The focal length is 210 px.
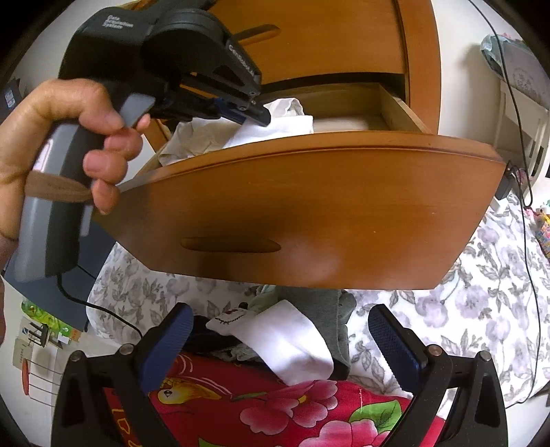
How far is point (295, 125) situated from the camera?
214 millimetres

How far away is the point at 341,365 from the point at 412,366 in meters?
0.167

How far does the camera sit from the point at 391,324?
0.277ft

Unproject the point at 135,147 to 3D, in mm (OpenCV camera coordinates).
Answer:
(-75, -50, 83)

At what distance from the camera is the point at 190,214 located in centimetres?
14.6

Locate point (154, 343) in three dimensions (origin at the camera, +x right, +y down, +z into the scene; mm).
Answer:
(-52, 42, 70)

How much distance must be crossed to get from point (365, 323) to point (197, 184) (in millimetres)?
281

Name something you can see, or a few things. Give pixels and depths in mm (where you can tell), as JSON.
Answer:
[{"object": "flowered sheet", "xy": [481, 292]}, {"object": "white garment", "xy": [292, 337], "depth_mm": 214}]

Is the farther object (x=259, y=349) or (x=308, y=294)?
(x=308, y=294)

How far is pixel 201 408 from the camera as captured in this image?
123 mm

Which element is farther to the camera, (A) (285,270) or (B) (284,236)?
(A) (285,270)

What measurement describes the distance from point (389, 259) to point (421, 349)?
0.281 ft

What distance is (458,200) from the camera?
0.083 meters

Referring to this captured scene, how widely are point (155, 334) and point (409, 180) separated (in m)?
0.138

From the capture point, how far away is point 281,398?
0.147m

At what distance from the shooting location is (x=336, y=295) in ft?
0.874

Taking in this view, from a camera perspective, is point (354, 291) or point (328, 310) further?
point (354, 291)

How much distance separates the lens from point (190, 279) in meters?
0.410
